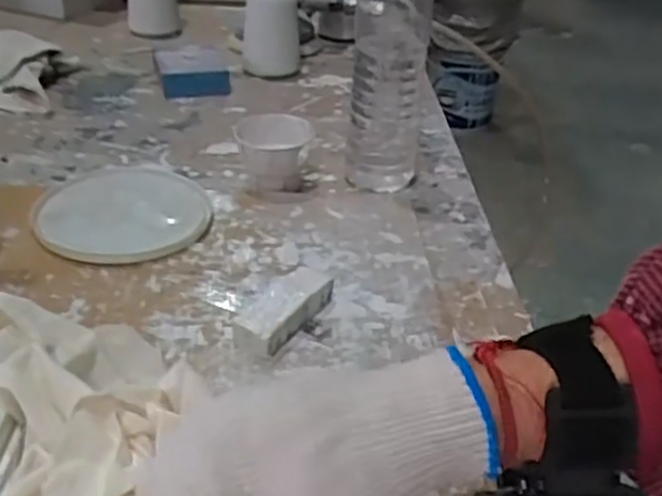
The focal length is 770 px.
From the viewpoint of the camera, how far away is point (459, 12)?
2.421m

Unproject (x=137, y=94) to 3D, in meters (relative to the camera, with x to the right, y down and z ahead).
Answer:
(-0.198, -0.157, 0.789)

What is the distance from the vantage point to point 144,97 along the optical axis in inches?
30.87

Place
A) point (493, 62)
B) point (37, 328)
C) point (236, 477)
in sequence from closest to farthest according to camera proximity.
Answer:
point (236, 477) < point (37, 328) < point (493, 62)

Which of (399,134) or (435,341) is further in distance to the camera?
(399,134)

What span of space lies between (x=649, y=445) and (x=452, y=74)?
94.39 inches

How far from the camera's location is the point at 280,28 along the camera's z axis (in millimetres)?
874

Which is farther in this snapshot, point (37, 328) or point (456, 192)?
point (456, 192)

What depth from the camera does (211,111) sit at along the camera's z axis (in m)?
0.761

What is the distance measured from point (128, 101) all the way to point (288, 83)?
0.173m

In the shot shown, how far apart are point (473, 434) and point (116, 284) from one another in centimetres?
30.1

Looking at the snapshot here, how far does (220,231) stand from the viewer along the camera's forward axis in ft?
1.828

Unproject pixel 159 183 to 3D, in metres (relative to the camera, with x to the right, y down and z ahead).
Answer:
(-0.132, -0.050, 0.594)

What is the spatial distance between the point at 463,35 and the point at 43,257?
2.197 meters

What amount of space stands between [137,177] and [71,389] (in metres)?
0.282

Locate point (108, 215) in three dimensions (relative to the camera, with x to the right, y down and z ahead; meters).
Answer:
(-0.159, -0.023, 0.549)

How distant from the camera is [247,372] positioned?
430 mm

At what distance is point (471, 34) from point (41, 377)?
2.357 m

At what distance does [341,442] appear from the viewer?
0.256 m

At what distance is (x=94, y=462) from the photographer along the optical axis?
0.318 meters

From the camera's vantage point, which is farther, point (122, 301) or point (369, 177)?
point (369, 177)

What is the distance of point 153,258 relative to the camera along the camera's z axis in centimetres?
52.0

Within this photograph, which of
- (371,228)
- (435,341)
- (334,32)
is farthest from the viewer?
(334,32)
